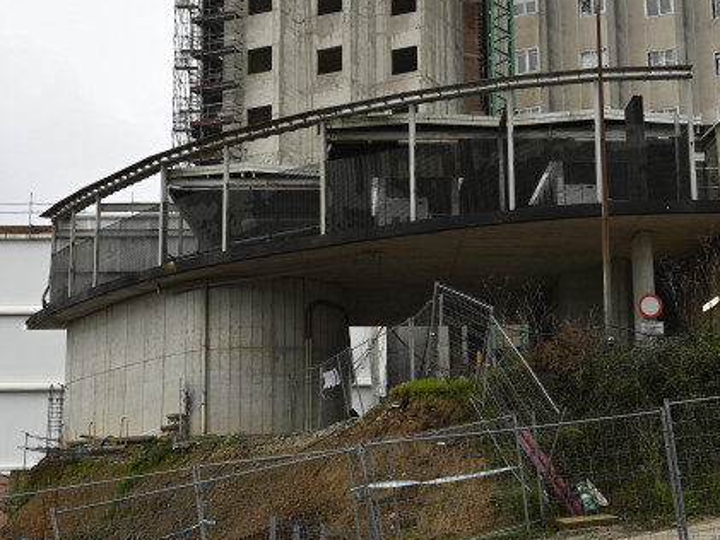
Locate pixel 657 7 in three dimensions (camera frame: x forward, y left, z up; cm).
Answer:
(6257, -1417, 1253)

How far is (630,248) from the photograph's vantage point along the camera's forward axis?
31.6 m

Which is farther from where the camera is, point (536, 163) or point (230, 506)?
point (536, 163)

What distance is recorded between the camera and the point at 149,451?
3256 centimetres

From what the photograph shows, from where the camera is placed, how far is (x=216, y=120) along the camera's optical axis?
62455mm

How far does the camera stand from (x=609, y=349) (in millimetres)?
24565

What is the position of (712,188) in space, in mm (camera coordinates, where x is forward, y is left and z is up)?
(29713, -7993, 1848)

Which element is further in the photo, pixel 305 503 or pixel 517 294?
pixel 517 294

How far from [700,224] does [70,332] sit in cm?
1863

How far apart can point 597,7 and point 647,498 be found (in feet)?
41.0

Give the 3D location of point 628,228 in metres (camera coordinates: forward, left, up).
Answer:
(29.83, -6.09, 0.95)

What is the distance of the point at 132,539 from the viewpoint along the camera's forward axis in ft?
75.3

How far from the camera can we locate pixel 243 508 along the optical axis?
23.8 metres

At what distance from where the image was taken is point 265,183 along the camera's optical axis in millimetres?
32949

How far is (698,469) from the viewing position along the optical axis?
15522 millimetres

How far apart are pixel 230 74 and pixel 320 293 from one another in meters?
31.1

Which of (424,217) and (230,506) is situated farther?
(424,217)

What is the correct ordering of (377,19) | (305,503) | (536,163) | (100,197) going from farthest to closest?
(377,19) → (100,197) → (536,163) → (305,503)

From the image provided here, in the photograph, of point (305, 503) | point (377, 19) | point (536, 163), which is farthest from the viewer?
point (377, 19)

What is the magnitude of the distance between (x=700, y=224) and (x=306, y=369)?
10386 millimetres

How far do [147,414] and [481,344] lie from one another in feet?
37.8

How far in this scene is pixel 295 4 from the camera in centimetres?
6347

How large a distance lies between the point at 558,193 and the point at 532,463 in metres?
12.5
